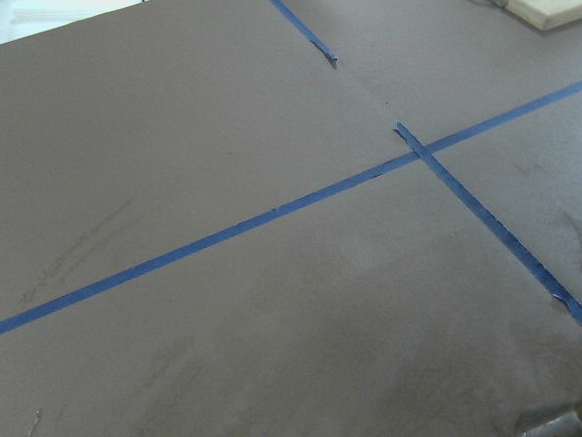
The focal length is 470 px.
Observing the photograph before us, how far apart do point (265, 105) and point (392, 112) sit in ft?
0.396

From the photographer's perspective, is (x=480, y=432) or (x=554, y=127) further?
(x=554, y=127)

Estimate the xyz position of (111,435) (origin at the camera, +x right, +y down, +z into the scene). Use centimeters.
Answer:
(-10.6, 12.8, 27.7)

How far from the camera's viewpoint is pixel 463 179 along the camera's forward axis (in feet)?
1.236

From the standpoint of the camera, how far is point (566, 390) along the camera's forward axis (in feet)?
0.878

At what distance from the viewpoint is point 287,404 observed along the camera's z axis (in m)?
0.279

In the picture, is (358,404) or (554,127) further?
(554,127)

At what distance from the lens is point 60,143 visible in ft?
1.470

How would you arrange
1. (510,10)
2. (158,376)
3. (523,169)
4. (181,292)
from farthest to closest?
(510,10), (523,169), (181,292), (158,376)

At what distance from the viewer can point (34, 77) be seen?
0.522m

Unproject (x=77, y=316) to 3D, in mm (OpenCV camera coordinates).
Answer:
(-148, 68, 330)

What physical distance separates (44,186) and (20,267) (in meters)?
0.084

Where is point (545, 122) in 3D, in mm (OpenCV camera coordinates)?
(223, -84, 409)

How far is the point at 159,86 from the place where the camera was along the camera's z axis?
492 millimetres

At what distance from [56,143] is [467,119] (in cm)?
37.9

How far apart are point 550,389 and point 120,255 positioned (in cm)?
30.3

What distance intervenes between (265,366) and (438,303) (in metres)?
0.121

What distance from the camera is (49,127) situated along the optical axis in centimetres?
46.5

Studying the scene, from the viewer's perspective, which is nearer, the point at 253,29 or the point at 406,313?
the point at 406,313

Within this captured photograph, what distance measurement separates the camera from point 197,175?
406 millimetres

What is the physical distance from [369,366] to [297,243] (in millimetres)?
106

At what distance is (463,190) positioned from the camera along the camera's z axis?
1.213 feet

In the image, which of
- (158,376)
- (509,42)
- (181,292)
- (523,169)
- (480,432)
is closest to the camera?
(480,432)
